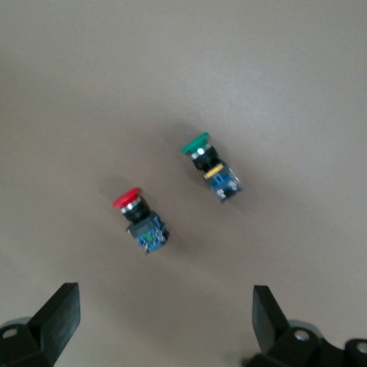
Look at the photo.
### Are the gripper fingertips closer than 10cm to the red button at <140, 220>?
No.

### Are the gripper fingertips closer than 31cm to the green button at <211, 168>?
Yes.

